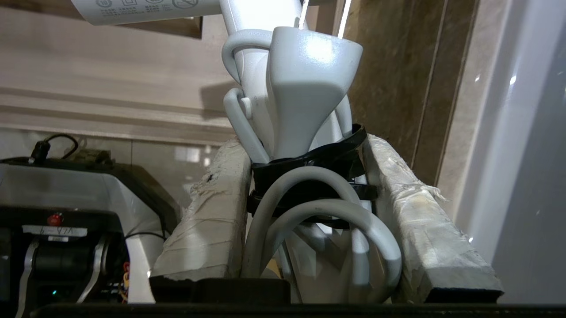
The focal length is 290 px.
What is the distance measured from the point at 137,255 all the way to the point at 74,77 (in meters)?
0.41

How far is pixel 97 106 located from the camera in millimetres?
585

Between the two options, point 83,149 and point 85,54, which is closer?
point 85,54

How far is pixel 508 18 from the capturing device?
1.207 ft

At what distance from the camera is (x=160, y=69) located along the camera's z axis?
595 millimetres

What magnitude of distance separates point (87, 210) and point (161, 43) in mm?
403

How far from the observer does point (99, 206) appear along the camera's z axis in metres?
0.64

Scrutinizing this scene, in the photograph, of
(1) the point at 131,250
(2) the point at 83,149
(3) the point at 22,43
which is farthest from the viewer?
(2) the point at 83,149

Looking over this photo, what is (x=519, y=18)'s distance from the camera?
0.36m

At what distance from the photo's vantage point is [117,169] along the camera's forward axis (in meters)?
0.66

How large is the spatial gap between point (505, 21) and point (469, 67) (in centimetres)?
6.8

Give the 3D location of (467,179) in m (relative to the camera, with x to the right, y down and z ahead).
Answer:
(0.264, 0.028, 0.407)

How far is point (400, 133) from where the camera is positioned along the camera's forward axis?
514 mm

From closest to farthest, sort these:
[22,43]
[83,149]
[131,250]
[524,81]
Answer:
1. [524,81]
2. [22,43]
3. [131,250]
4. [83,149]

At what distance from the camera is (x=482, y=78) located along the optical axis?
38.7 cm

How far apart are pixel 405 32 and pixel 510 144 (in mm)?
262

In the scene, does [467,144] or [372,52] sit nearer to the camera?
[467,144]

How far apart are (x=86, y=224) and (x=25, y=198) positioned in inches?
5.05

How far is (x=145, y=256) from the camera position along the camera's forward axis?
0.67 meters

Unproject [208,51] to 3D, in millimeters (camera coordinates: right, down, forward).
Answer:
(-163, -232, 608)

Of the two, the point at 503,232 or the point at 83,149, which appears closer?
the point at 503,232

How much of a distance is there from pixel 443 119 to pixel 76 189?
734mm

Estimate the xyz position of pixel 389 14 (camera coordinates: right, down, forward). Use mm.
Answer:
(211, -293, 567)
